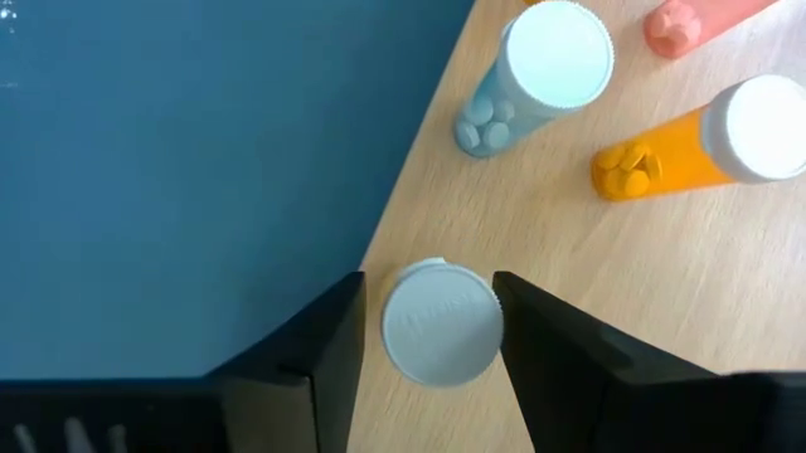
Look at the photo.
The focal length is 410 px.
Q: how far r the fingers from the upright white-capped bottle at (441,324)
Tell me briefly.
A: The fingertips are 2.3 cm from the upright white-capped bottle at (441,324).
